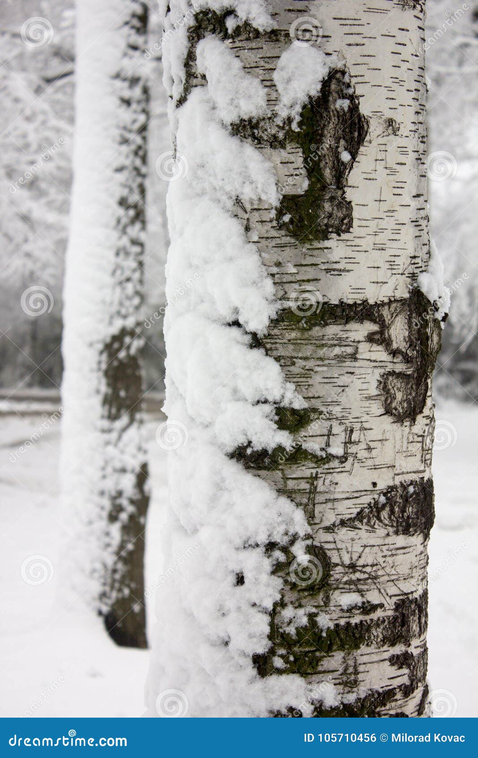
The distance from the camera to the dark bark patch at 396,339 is 916 mm.
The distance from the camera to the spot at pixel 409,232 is 933 mm.
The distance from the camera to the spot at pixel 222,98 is 901 mm.
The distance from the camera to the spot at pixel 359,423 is 899 mm.
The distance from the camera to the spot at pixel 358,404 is 898 mm.
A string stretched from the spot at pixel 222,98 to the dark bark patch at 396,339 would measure 340 mm.
